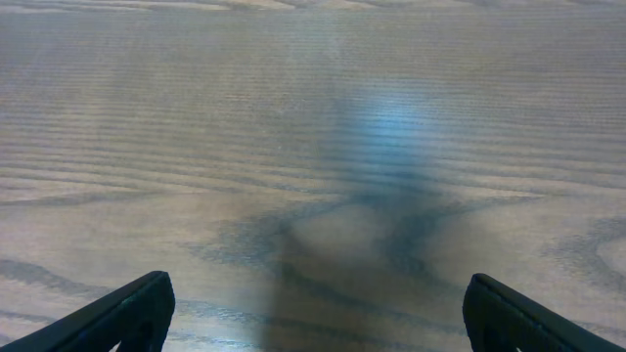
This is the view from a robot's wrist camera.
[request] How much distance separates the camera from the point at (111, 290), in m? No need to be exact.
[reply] Its depth is about 0.19 m.
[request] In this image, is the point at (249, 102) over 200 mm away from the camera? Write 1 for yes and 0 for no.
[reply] 1
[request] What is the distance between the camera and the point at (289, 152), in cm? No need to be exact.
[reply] 22 cm from the camera.
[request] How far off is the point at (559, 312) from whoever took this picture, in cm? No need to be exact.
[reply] That's 17 cm.
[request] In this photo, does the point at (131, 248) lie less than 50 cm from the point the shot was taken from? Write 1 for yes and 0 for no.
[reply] 1
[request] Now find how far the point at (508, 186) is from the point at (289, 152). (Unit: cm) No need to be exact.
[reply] I'd say 15 cm.
